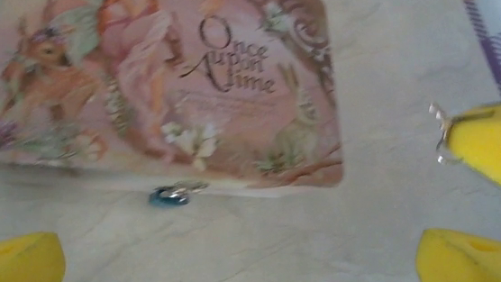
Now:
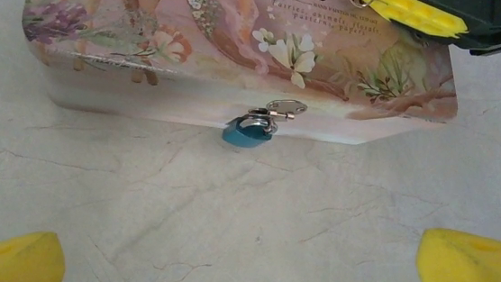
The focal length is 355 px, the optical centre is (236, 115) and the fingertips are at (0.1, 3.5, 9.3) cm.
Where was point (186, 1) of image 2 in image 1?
[105, 106]
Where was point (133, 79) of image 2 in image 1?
[59, 174]
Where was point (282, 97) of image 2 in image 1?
[185, 179]
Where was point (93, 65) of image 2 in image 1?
[23, 167]
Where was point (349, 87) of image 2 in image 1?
[245, 165]
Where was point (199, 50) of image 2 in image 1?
[114, 147]
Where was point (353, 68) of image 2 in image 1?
[250, 148]
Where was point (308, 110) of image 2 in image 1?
[210, 186]
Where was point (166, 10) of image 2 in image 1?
[86, 116]
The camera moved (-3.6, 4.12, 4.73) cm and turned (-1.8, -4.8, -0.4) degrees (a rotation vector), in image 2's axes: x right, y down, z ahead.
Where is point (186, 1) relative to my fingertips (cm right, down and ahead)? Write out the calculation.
Same point in image 1: (105, 106)
Lens distortion: small
Corrected for the turn = (105, 106) rotated by (1.8, 4.8, 0.4) degrees = (138, 94)
Parallax in y = 94 - 1 = 93 px
Pixels from centre = 94 - 115 = -21 px
Depth = (focal length * move down - pixels from centre * move ahead) / parallax = (355 * 4.12 - (-21) * 4.73) / 93 = (1462.6 - (-99.33)) / 93 = 1561.93 / 93 = 16.8 cm
Right of the camera = (x - centre x) * depth / focal length = (186 - 236) * 16.8 / 355 = -2.4 cm
Down from the camera = (y - centre y) * depth / focal length = (1 - 115) * 16.8 / 355 = -5.4 cm
From the fingertips = (right, down, depth) - fingertips = (-2.4, -5.4, 16.8) - (0.1, 3.5, 9.3) = (-2.5, -8.9, 7.5) cm
Would the fingertips close on that exact spot? no
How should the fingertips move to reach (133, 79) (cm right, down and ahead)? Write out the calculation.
Same point in image 1: (59, 174)
Lens distortion: small
Corrected for the turn = (59, 174) rotated by (1.8, 4.8, 0.4) degrees = (95, 160)
Parallax in y = 160 - 79 = 81 px
Pixels from centre = 160 - 115 = 45 px
Depth = (focal length * move down - pixels from centre * move ahead) / parallax = (355 * 4.12 - 45 * 4.73) / 81 = (1462.6 - 212.85) / 81 = 1249.75 / 81 = 15.4 cm
Right of the camera = (x - centre x) * depth / focal length = (133 - 236) * 15.4 / 355 = -4.5 cm
Down from the camera = (y - centre y) * depth / focal length = (79 - 115) * 15.4 / 355 = -1.6 cm
From the fingertips = (right, down, depth) - fingertips = (-4.5, -1.6, 15.4) - (0.1, 3.5, 9.3) = (-4.6, -5.1, 6.1) cm
Would the fingertips close on that exact spot? no
